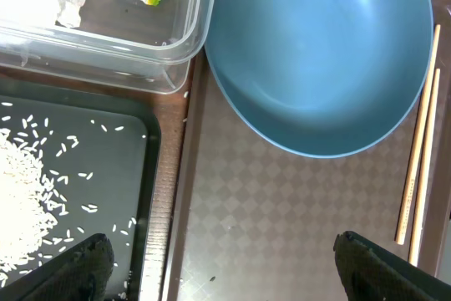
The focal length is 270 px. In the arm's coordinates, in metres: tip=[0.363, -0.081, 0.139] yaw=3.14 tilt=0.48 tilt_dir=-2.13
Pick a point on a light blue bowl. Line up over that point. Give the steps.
Light blue bowl: pixel (318, 61)
Where the gripper would land: (175, 180)
Offset right in the picture ≈ 0.136 m
Offset up in the picture ≈ 0.112 m
Picture right, in the arm's axes = (cos(yaw), sin(yaw)) = (cos(3.14), sin(3.14)) = (-1.000, 0.002)
Picture up, in the arm's axes = (-sin(yaw), cos(yaw)) = (-0.002, -1.000)
Move = offset right × picture right + offset up × picture up = 0.136 × (-1.000, 0.002) + 0.112 × (-0.002, -1.000) = (-0.136, -0.112) m
Target = tip + move = (0.363, -0.081) + (-0.136, -0.112) = (0.227, -0.193) m
Length of the move = √((-0.136)² + (-0.112)²) = 0.176 m
Lined up already (within 0.02 m)? 0.176 ≥ 0.02, so no
